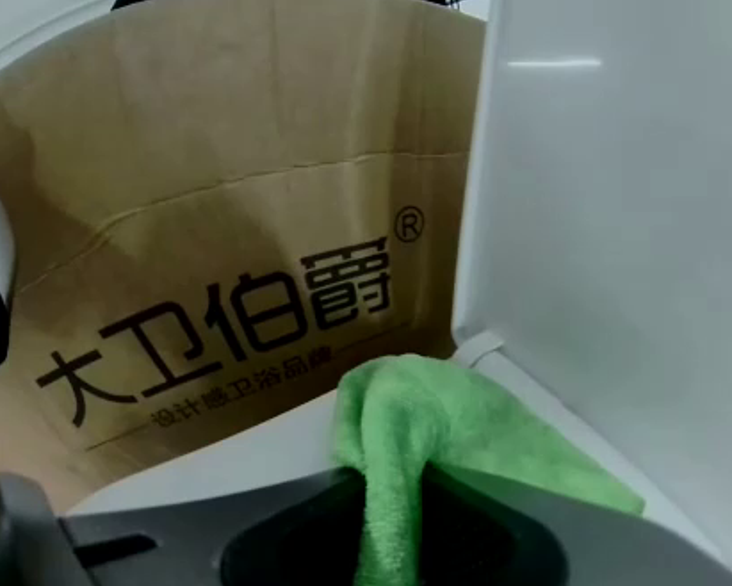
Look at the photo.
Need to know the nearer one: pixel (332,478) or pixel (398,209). Pixel (332,478).
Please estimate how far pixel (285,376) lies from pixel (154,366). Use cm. Approx. 12.2 centimetres.
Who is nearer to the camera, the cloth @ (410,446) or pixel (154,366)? The cloth @ (410,446).
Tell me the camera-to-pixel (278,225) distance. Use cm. Approx. 20.1 centimetres.
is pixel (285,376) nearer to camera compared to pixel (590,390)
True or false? False.
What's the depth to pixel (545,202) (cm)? Approx. 10.2 centimetres.
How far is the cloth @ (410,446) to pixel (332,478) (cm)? Approx. 3.0 centimetres.
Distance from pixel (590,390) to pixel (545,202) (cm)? Approx. 9.0 centimetres.
